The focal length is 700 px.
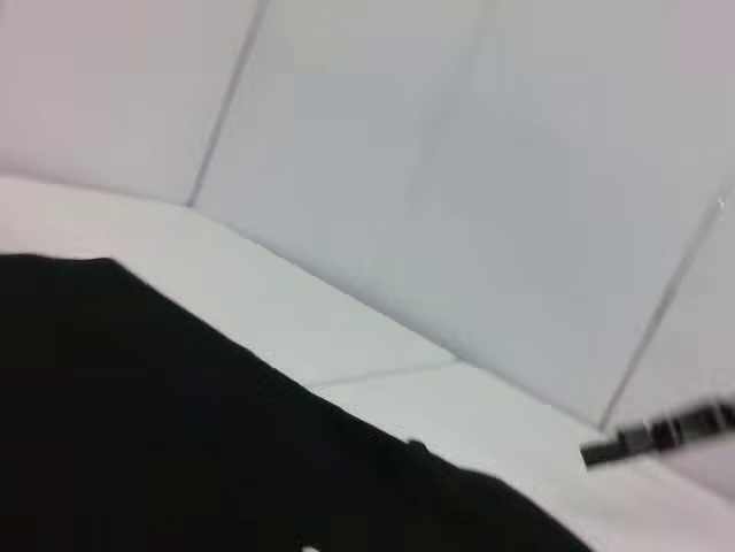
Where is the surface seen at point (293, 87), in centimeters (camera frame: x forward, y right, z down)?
(103.5, -9.8, -28.2)

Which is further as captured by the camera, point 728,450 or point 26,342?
point 728,450

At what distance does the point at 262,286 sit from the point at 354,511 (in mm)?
460

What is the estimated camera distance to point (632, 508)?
657mm

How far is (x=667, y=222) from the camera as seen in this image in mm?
800

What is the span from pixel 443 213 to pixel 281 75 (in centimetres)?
33.5

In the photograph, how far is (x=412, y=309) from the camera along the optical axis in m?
0.950

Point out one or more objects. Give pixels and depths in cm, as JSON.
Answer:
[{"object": "pale wall", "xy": [459, 173], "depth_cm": 91.6}]

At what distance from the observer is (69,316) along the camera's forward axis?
560 millimetres

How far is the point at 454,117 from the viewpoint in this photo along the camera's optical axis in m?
0.920

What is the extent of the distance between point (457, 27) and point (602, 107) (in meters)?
0.219

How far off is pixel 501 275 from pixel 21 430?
2.048 feet

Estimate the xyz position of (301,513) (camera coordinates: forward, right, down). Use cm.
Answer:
(42.3, -3.5, 14.1)

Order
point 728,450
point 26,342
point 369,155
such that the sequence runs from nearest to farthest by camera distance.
point 26,342 → point 728,450 → point 369,155

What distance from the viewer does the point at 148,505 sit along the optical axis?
37.8 cm

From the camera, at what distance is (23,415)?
413 millimetres

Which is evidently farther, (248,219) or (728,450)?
(248,219)

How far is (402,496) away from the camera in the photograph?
0.488 metres
